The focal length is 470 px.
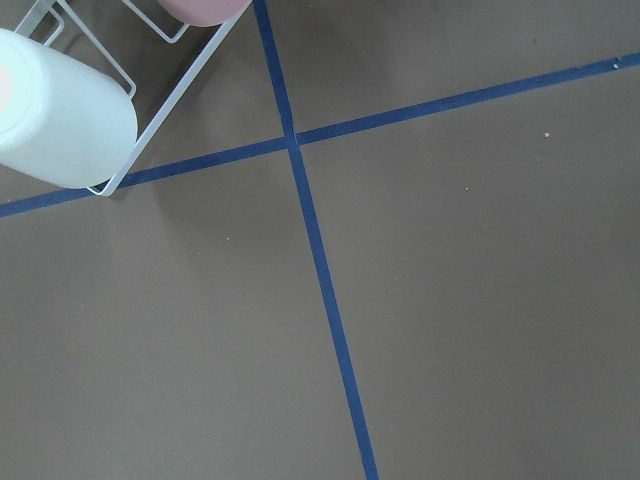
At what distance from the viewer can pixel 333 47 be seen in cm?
37.0

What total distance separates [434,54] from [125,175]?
264 millimetres

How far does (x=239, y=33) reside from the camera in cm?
37.1

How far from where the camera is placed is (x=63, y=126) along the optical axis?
22.4 centimetres

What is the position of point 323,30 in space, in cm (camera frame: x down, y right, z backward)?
(-16.9, 0.2, -37.0)

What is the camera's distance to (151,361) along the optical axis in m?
0.374

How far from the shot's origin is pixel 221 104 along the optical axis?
0.371 m

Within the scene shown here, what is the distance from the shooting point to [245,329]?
373 millimetres

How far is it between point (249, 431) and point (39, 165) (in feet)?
0.821

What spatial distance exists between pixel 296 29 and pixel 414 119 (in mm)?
118

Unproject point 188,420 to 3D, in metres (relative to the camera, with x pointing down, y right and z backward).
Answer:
(0.143, -0.106, -0.374)

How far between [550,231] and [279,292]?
0.221 metres

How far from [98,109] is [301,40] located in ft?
0.605

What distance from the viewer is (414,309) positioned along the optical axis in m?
0.371

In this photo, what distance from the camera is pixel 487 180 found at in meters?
0.370

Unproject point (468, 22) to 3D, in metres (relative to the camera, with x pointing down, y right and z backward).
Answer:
(-0.175, 0.117, -0.369)

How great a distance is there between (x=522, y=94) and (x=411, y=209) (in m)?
0.127

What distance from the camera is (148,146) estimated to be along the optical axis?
0.372m
